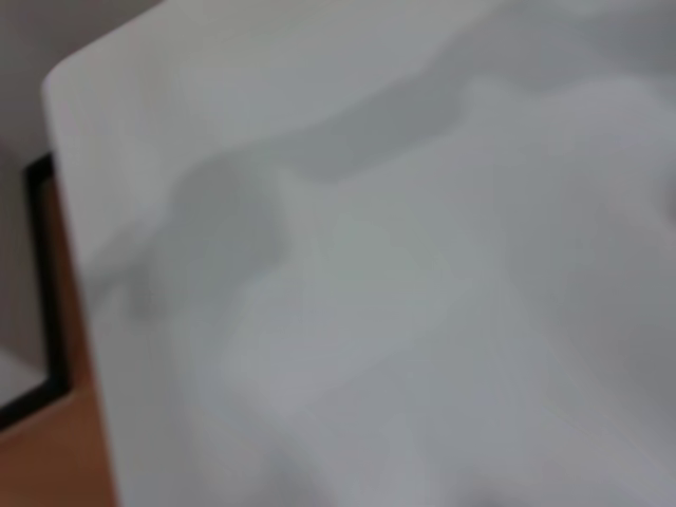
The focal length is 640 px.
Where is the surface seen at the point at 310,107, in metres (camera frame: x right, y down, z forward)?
(-0.025, -0.106, 0.458)

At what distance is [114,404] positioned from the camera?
0.378 m

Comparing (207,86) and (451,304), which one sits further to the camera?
(207,86)

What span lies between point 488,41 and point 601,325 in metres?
0.228

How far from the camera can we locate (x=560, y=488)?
0.842ft

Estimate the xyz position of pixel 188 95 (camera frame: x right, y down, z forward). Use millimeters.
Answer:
(-126, -128, 517)

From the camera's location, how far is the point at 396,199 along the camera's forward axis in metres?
0.376

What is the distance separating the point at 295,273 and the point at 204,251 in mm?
74

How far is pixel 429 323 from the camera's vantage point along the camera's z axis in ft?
1.049

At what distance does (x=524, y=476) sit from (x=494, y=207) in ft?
0.473

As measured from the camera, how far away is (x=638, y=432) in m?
0.259

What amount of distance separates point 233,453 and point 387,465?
0.278 ft

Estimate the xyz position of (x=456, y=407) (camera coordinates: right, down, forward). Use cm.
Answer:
(5.0, 6.9, 29.0)

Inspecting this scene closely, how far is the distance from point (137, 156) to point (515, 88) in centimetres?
28.2

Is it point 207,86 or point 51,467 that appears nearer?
point 207,86

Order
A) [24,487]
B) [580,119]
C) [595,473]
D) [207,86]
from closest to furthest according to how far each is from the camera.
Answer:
[595,473]
[580,119]
[207,86]
[24,487]

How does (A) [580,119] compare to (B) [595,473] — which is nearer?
(B) [595,473]

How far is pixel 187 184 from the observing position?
1.485 ft

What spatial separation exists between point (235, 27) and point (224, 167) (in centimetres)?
17.0

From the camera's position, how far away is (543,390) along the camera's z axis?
0.281m

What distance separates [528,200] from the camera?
343 mm

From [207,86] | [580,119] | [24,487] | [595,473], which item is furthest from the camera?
[24,487]

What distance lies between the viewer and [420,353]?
12.27 inches
